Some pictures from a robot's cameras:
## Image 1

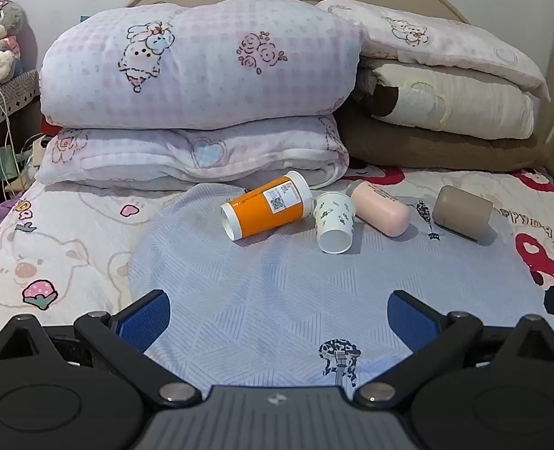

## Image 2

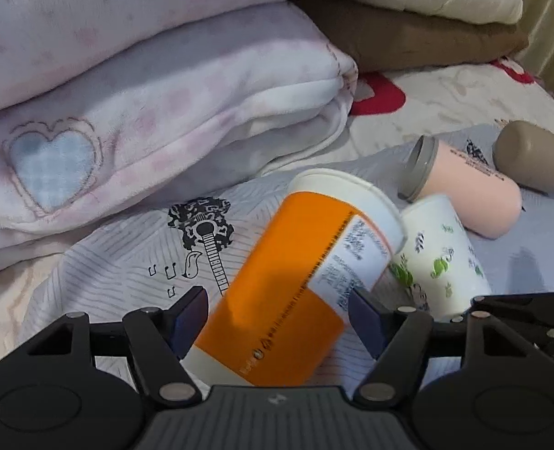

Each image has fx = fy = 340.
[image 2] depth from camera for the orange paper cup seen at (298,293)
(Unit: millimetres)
162

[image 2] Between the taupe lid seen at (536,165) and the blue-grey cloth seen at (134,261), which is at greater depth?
taupe lid

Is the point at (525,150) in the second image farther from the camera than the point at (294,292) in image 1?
No

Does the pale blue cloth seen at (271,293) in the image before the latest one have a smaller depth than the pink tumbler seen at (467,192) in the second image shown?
No

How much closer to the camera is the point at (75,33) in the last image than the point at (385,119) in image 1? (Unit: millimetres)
599

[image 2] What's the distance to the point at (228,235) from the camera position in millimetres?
252

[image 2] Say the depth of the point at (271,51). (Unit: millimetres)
225

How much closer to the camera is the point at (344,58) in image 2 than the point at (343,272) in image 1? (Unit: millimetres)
223

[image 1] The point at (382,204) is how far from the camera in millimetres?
549

